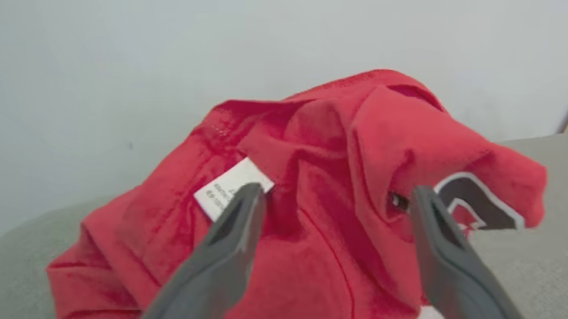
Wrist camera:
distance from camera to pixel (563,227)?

32 cm.

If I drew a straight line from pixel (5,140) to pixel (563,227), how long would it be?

62 cm.

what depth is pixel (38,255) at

28 cm.

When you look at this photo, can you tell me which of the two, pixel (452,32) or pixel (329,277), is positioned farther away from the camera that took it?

Pixel (452,32).

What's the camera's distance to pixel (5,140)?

49 cm.

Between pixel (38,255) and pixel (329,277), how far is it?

23 cm.

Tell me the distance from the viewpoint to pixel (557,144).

51 cm.

